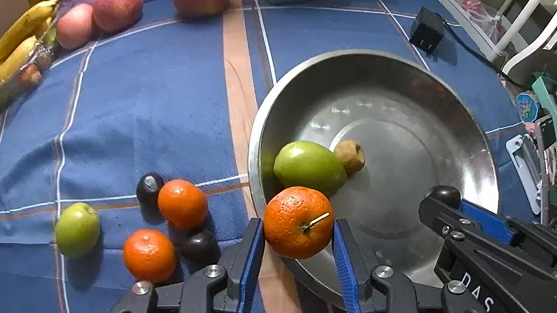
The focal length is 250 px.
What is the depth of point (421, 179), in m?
0.209
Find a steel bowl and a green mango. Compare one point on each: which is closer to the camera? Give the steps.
Steel bowl: at (419, 137), depth ≈ 22.6 cm
Green mango: at (305, 164), depth ≈ 16.6 cm
Comparison: 16.6 < 22.6
Closer to the camera: green mango
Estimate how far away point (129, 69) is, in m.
0.217
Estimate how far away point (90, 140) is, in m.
0.180
